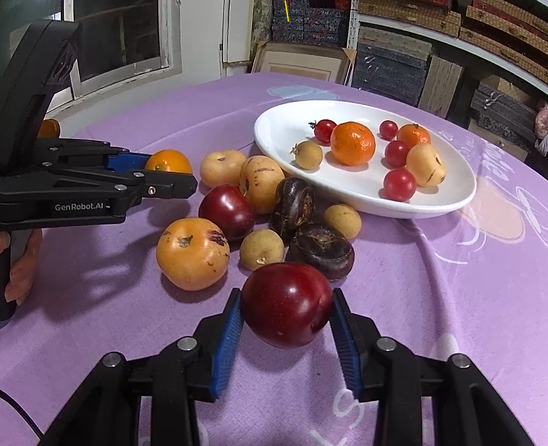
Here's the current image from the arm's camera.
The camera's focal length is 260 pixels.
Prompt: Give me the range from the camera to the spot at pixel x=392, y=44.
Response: Roughly 990 millimeters.

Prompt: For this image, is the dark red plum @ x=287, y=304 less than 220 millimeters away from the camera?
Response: yes

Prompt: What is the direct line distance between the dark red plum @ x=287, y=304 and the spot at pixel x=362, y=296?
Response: It comes to 81 millimeters.

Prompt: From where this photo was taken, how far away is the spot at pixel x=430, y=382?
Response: About 58 millimeters from the camera.

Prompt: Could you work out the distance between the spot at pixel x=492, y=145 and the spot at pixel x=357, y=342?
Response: It's about 657 millimeters.

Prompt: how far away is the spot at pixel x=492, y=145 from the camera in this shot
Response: 435 millimeters.

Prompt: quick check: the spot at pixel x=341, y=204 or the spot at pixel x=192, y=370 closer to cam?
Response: The spot at pixel x=192, y=370 is closer to the camera.

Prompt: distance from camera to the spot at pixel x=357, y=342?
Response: 77 millimeters.

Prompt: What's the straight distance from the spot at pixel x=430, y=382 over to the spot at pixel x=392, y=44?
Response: Roughly 1467 millimeters in a straight line.

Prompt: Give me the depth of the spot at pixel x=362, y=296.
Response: Somewhere near 158 millimeters.

